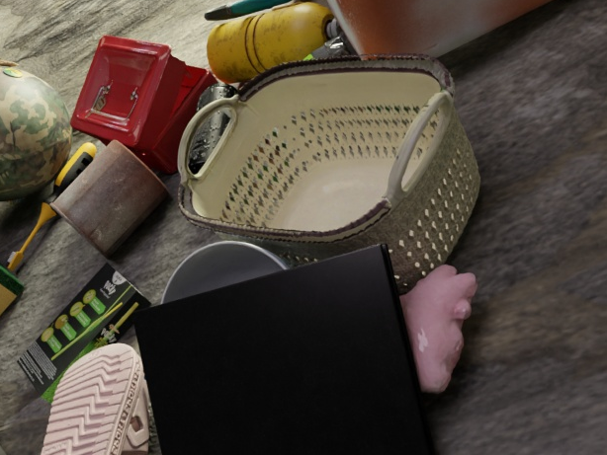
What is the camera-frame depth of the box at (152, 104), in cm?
108.9
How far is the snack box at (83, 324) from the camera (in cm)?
96.8
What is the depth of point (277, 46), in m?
0.967
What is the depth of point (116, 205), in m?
0.983
